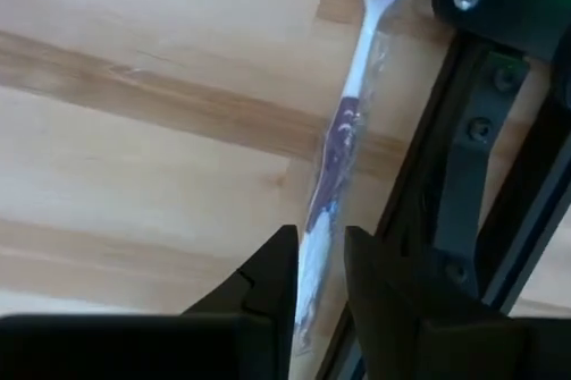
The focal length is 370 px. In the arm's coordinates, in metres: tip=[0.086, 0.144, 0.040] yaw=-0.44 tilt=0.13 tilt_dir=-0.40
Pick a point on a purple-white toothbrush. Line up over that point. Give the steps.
Purple-white toothbrush: pixel (337, 152)
Spot straight below the gripper: (294, 178)
Error right in the image ≈ 0.018 m
Error up in the image ≈ 0.012 m
Image right, in the arm's axes = (cos(yaw), sin(yaw)) = (cos(-0.44), sin(-0.44)) = (0.905, -0.426)
Image up, in the arm's axes = (-sin(yaw), cos(yaw)) = (0.426, 0.905)
Move = error right · image right + error up · image up = 0.018 · (0.905, -0.426) + 0.012 · (0.426, 0.905) = (0.021, 0.003) m
Goal = tip + move = (0.086, 0.144) + (0.021, 0.003) = (0.107, 0.147) m
Distance to move = √(0.021² + 0.003²) = 0.021 m
Already lined up (within 0.02 m)? 0.021 ≥ 0.02, so no
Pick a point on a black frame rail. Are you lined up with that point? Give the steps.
Black frame rail: pixel (468, 187)
Spot straight below the gripper: (294, 178)
Error right in the image ≈ 0.063 m
Error up in the image ≈ 0.003 m
Image right, in the arm's axes = (cos(yaw), sin(yaw)) = (cos(-0.44), sin(-0.44)) = (0.905, -0.426)
Image up, in the arm's axes = (-sin(yaw), cos(yaw)) = (0.426, 0.905)
Move = error right · image right + error up · image up = 0.063 · (0.905, -0.426) + 0.003 · (0.426, 0.905) = (0.058, -0.024) m
Goal = tip + move = (0.086, 0.144) + (0.058, -0.024) = (0.144, 0.120) m
Distance to move = √(0.058² + (-0.024)²) = 0.063 m
Lined up (within 0.02 m)? 0.063 ≥ 0.02, so no
